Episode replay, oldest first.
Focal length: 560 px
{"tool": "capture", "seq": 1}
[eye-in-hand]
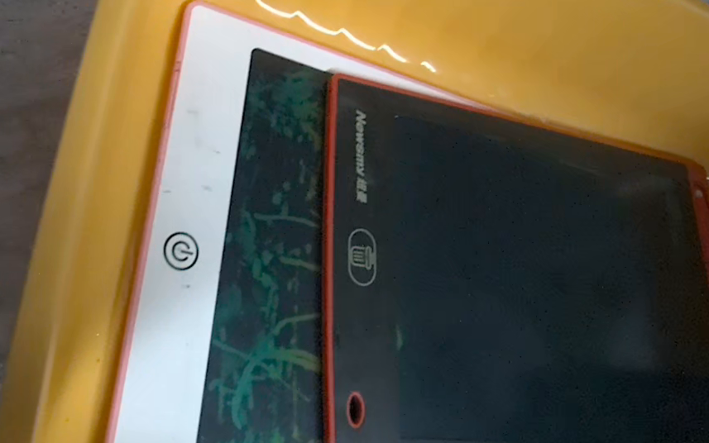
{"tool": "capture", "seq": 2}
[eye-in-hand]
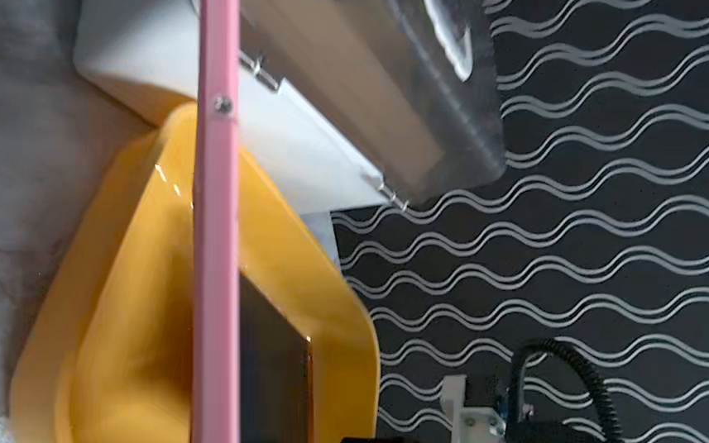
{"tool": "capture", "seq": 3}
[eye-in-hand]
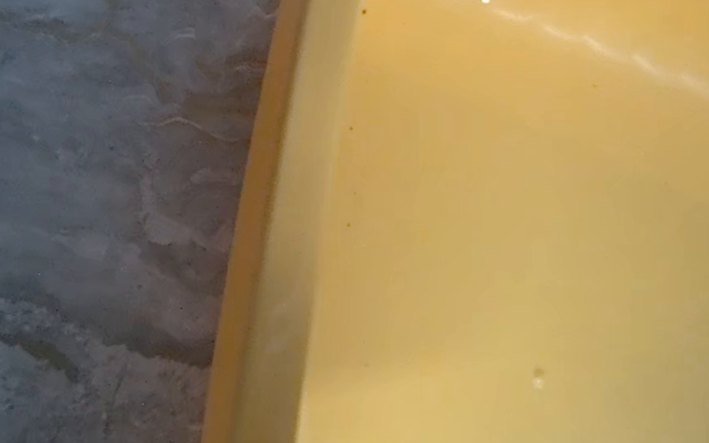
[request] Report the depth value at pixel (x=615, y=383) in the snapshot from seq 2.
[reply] 67.6 centimeters
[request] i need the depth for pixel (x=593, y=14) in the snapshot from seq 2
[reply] 65.4 centimeters
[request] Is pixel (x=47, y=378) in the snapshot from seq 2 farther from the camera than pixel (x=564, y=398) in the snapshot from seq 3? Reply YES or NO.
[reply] YES
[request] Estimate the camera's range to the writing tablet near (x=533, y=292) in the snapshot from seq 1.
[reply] 24.5 centimeters
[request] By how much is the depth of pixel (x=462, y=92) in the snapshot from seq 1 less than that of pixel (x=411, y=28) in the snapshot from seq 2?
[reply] 8.3 centimeters
